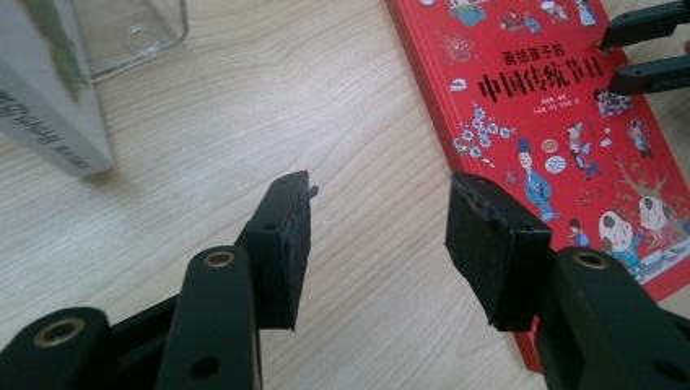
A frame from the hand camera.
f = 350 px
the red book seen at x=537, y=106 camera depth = 0.220 m
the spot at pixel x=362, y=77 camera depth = 0.198 m
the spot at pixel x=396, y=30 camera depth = 0.213 m
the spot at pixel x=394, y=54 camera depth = 0.209 m
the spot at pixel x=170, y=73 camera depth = 0.166 m
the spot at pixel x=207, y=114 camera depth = 0.168 m
